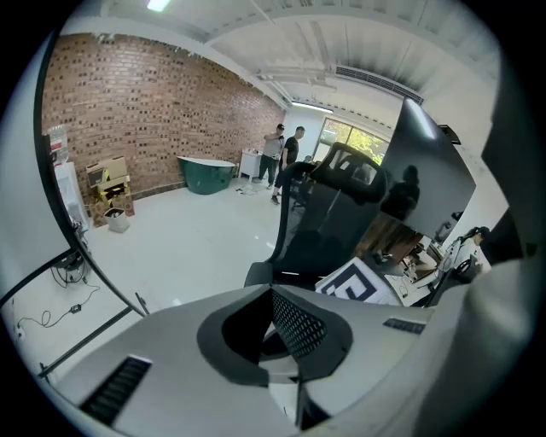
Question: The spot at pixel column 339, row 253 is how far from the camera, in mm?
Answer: About 530 mm

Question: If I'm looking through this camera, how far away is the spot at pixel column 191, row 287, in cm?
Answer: About 96.4 cm

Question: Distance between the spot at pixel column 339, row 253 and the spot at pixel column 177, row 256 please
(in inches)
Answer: About 59.3 in

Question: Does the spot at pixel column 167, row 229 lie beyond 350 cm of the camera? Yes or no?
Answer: No

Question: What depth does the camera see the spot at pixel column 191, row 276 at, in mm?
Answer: About 1056 mm

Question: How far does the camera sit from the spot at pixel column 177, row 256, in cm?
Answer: About 117.0 cm

